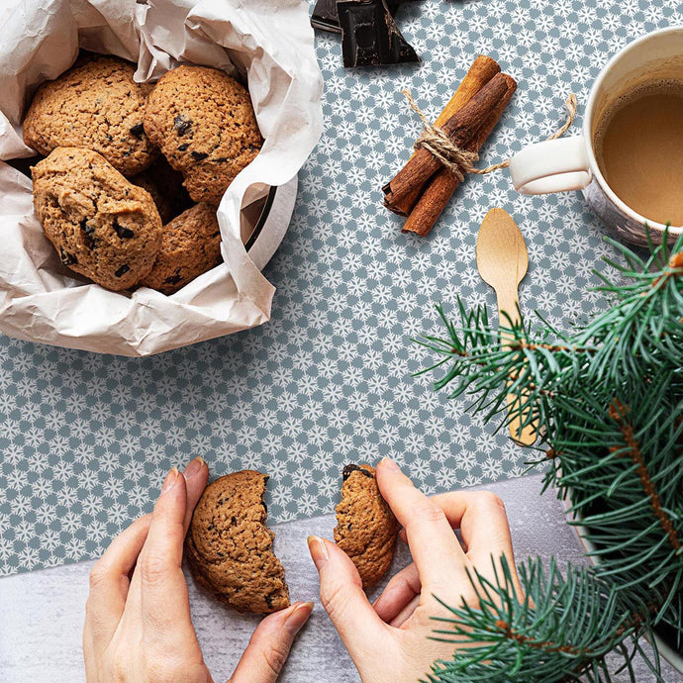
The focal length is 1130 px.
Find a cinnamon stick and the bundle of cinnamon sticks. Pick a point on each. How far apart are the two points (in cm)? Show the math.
Cinnamon stick: pixel (448, 179), depth: about 51.0 cm
Bundle of cinnamon sticks: pixel (463, 134), depth: about 50.2 cm
Offset across the image: about 2.0 cm
Depth offset = 51.0 - 50.2 = 0.8 cm
Distance = sqrt(offset across the image^2 + depth offset^2) = sqrt(2.0^2 + 0.8^2) = 2.2 cm
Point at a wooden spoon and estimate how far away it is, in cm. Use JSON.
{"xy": [505, 282], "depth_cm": 50.9}
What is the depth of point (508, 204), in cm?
51.5
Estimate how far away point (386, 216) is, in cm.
51.8
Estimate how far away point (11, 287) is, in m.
0.469
